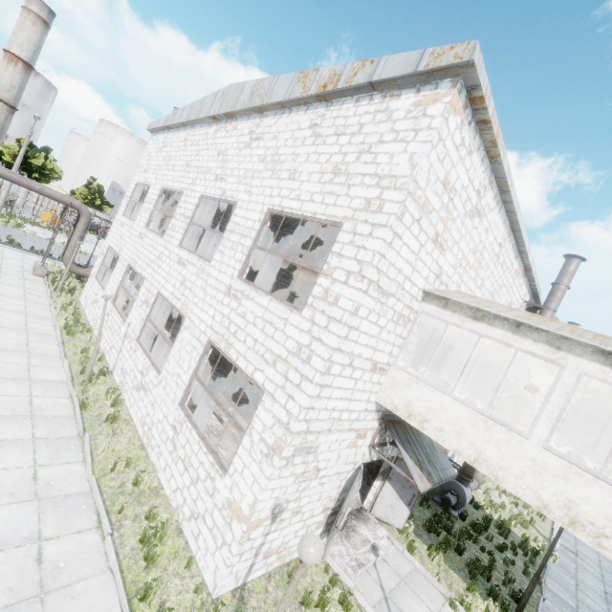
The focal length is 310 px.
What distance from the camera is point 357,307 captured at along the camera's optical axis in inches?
232

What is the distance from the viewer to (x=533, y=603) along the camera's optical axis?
10289mm

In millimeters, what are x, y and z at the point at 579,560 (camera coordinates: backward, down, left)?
(-15047, 12531, -13425)

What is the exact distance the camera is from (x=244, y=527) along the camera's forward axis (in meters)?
6.00

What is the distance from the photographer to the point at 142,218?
15.1 metres

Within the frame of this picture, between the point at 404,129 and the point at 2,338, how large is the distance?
14788 millimetres

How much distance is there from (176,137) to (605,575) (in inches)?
1182

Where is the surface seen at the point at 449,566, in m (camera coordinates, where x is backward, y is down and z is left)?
(-10.21, 8.70, -4.80)

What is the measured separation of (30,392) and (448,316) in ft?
39.5

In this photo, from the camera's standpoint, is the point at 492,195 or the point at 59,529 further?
the point at 492,195

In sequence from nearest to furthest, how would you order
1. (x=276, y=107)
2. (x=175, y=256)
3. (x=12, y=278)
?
(x=276, y=107)
(x=175, y=256)
(x=12, y=278)

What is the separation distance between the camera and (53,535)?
584cm

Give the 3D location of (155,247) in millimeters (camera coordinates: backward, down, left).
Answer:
(-13023, -2503, 6410)

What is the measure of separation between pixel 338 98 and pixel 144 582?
1131 cm

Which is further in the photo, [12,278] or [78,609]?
[12,278]

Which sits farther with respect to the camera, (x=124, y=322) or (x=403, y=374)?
(x=124, y=322)

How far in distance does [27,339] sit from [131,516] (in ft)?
30.0

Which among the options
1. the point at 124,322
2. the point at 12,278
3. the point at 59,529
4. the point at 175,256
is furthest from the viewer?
the point at 12,278

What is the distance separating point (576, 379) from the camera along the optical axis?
17.9ft

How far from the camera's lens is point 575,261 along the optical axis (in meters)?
14.0

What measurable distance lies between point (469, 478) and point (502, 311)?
37.9 ft

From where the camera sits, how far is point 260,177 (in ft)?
29.9

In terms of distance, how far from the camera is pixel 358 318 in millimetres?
6047
